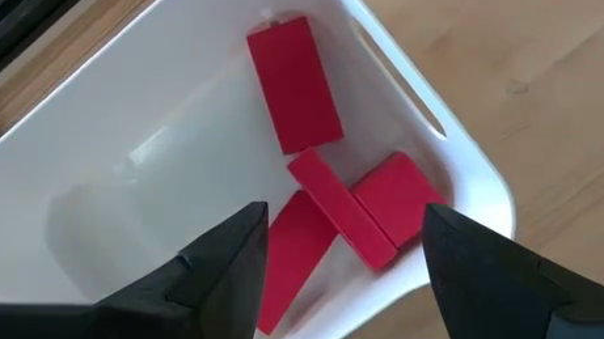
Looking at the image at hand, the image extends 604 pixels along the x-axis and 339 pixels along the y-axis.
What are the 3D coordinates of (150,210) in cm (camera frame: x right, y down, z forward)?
(-8.2, 2.2, 23.3)

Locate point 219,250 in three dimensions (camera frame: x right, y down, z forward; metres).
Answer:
(-0.015, 0.015, 0.078)

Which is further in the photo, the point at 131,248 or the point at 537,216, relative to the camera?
the point at 131,248

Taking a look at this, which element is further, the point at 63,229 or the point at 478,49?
the point at 63,229

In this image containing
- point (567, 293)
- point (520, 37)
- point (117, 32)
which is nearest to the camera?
point (567, 293)

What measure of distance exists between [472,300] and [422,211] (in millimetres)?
110

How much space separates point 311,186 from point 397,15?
0.098m

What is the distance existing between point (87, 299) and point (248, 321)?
0.595 feet

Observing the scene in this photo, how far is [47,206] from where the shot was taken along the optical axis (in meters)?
0.224

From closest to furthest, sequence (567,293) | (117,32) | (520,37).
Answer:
1. (567,293)
2. (520,37)
3. (117,32)

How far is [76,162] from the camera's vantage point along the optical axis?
213 millimetres

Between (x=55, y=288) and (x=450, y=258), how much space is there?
205 millimetres

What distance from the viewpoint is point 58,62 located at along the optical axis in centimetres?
23.6

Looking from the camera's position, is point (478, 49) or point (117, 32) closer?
point (478, 49)

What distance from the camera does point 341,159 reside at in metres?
0.217

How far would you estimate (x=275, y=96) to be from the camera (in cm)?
20.3

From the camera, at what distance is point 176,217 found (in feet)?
0.760

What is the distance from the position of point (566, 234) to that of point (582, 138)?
4.9cm

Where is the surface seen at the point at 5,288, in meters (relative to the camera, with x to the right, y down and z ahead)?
(-0.132, 0.053, 0.194)

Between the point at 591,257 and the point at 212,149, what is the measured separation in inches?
7.84

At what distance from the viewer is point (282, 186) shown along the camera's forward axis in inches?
8.78

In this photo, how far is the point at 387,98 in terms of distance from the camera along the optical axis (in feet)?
0.697

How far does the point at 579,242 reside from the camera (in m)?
0.207
